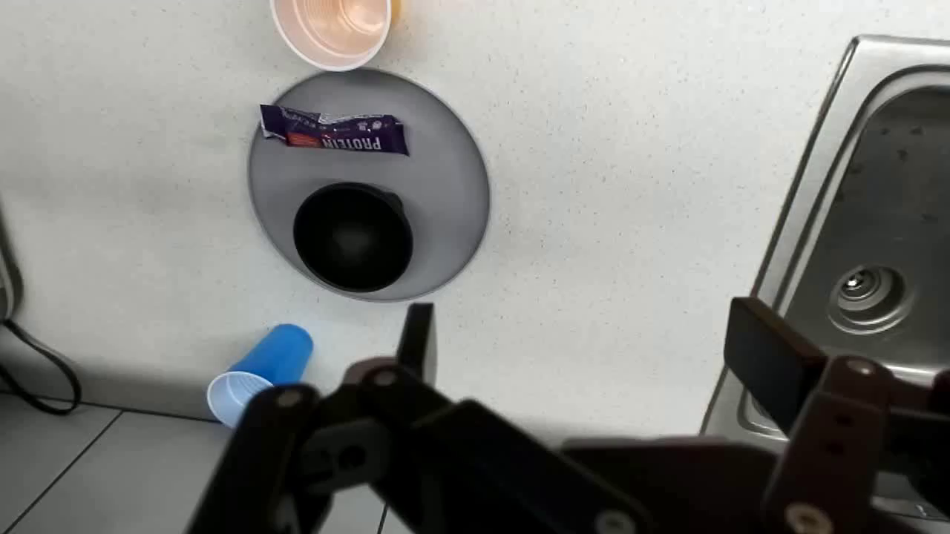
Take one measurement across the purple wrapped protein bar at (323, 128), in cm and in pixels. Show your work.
True size ≈ 14.6 cm
Endpoints: (260, 123), (404, 136)
Apparent size = √((404 - 260)² + (136 - 123)²) = 145 px
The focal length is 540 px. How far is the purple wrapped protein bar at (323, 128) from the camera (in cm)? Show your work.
Distance = focal length · true size / apparent size = 540 · 14.6 / 145 = 54.4 cm
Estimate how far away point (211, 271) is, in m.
0.66
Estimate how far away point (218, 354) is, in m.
0.72
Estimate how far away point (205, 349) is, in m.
0.72
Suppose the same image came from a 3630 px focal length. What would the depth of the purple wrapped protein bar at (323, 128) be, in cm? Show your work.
Distance = focal length · true size / apparent size = 3630 · 14.6 / 145 = 365.5 cm
